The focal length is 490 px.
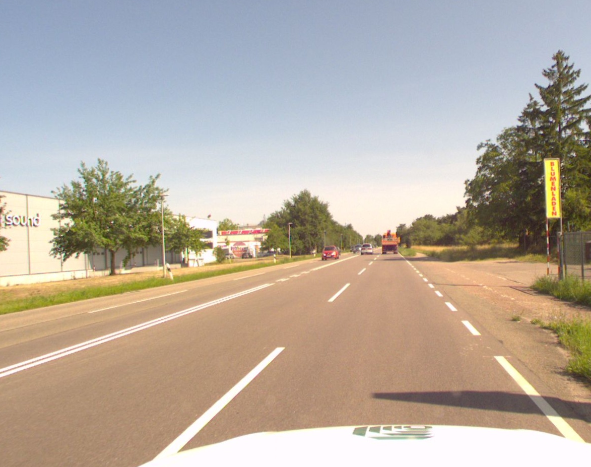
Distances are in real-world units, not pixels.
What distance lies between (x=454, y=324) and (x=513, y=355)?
2524 mm

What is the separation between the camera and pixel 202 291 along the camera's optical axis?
1911cm

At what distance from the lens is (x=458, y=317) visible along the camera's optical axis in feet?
30.5

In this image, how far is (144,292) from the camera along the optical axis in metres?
21.2

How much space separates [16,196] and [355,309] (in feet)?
176

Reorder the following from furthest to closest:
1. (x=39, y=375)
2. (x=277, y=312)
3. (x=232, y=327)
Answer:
(x=277, y=312)
(x=232, y=327)
(x=39, y=375)

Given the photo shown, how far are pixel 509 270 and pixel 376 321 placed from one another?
18.3 m

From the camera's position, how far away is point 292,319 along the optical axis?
10.3 meters

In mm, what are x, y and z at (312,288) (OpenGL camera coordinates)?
(744, -1922, -17326)

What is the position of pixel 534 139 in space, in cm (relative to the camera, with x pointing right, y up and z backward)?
(2188, 842, -4126)

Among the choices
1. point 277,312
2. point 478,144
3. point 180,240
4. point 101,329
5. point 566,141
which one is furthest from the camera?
point 180,240

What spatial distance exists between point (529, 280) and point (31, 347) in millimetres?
16791

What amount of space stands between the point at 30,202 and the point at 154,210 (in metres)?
25.0

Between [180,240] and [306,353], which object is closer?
[306,353]

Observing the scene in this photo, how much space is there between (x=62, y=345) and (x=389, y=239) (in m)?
68.0

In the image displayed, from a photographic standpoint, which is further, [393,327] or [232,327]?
[232,327]

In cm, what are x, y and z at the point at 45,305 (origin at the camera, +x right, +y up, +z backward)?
(-793, -234, -1794)

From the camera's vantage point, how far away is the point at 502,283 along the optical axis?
17576 mm

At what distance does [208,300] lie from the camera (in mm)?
14795

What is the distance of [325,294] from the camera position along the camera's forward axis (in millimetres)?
14906

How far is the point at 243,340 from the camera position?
8.09m

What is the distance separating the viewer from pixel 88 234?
36061 mm

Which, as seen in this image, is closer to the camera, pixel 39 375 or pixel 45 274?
pixel 39 375
